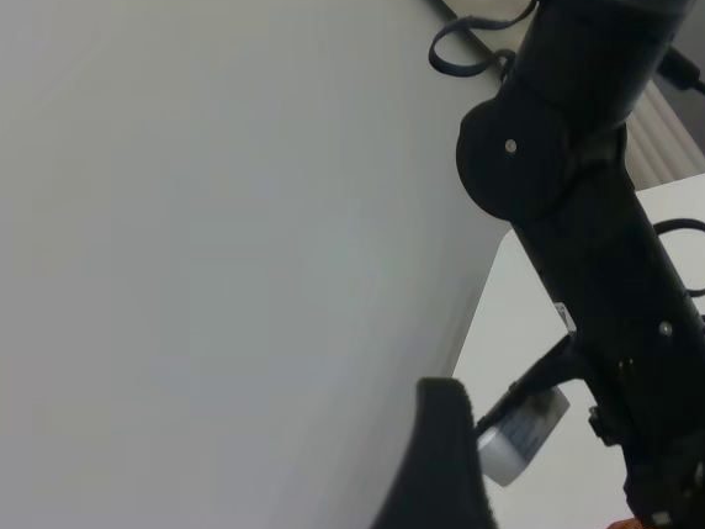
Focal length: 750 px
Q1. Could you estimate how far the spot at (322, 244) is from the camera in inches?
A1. 34 inches

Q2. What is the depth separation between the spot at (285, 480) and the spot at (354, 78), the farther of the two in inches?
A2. 8 inches

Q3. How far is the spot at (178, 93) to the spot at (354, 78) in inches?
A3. 11 inches

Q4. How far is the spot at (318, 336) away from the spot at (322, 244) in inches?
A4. 4 inches

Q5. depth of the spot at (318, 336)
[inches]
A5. 33 inches

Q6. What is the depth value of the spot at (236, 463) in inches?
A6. 29 inches

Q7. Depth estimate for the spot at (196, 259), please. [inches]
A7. 29 inches

